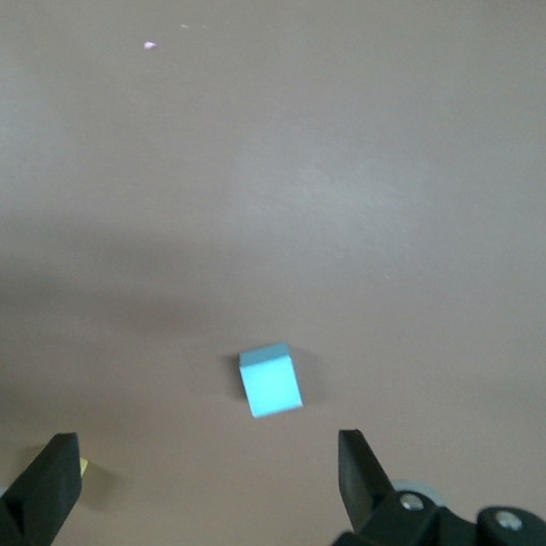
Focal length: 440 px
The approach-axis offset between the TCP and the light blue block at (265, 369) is 33.0 centimetres.
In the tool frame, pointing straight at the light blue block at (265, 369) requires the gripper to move down.
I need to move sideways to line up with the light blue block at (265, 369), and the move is 4.4 centimetres to the right.
